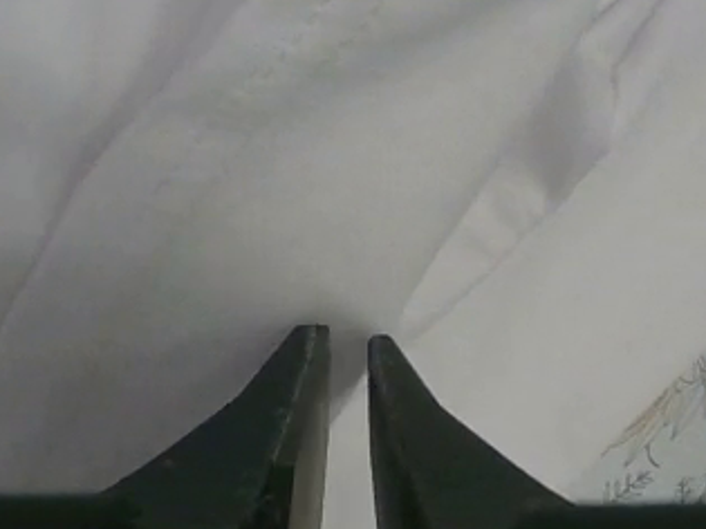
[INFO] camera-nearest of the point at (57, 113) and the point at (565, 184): the point at (57, 113)
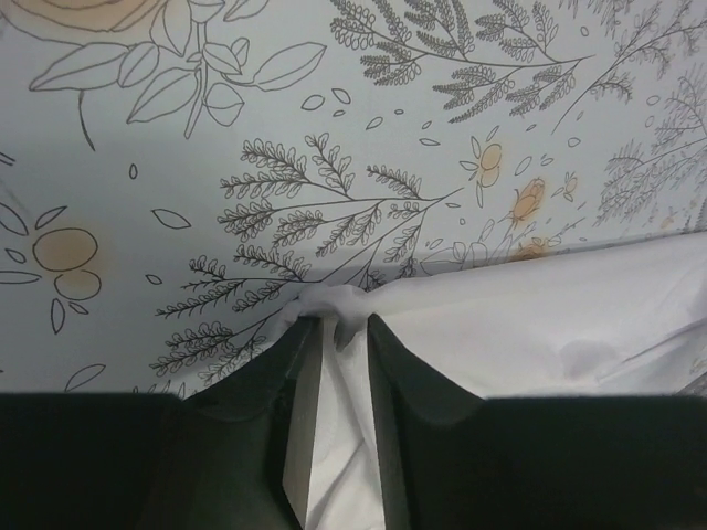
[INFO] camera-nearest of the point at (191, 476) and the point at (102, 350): the point at (191, 476)
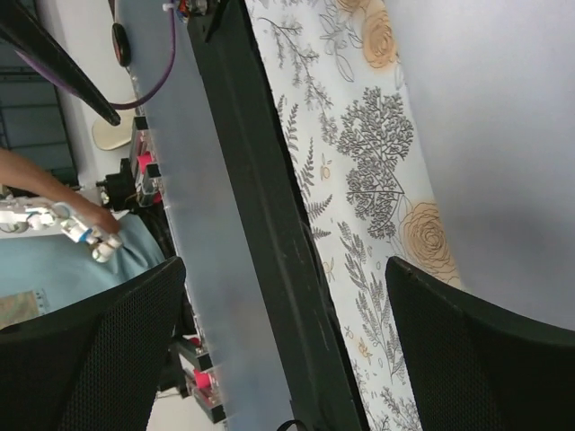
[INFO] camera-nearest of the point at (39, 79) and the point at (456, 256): the point at (456, 256)
